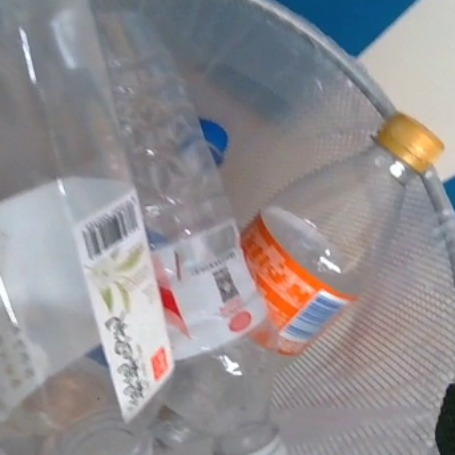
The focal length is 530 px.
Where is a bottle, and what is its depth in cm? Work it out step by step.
Location: (315, 246)
Edge pixels: (293, 184), (377, 267)
Apparent span = sqrt((377 - 293)^2 + (267 - 184)^2) = 118 px
Physical span ≈ 6.3 cm
Depth = focal length * physical span / apparent span = 530 * 6.3 / 118 = 28.3 cm
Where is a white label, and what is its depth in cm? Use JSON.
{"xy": [132, 293], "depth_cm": 18.7}
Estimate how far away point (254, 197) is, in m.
0.355
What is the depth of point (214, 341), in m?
0.218
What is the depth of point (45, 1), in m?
0.216
